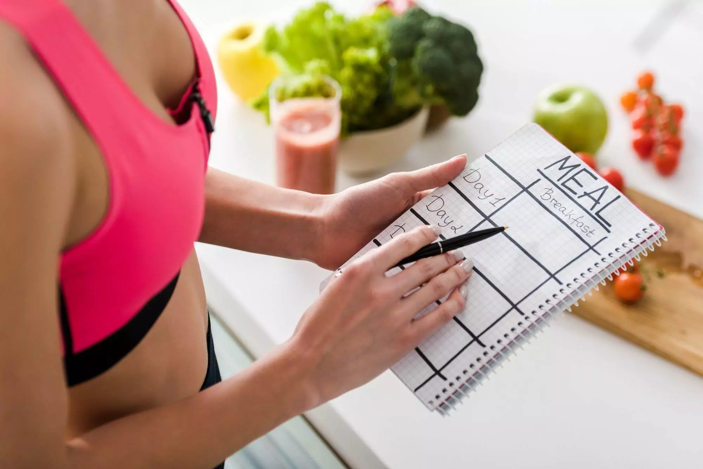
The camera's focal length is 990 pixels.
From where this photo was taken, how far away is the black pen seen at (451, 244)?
70.9cm.
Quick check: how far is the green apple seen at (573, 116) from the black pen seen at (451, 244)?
38.4cm.
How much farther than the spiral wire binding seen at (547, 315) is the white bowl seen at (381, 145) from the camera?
31.9cm.
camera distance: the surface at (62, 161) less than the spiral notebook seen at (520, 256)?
Yep.
